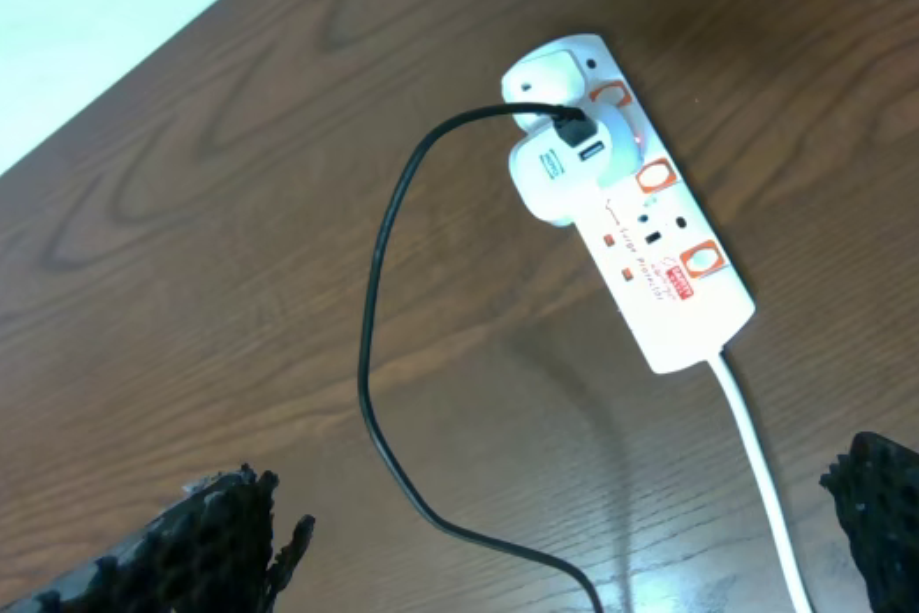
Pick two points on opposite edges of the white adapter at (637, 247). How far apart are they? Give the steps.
Real size ≈ 20.3 cm
Edge pixels: (526, 57), (703, 359)
Apparent size = √((703 − 526)² + (359 − 57)²) = 350 px
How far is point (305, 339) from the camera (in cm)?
41.5
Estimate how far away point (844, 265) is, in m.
0.31
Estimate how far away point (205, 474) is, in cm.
43.8
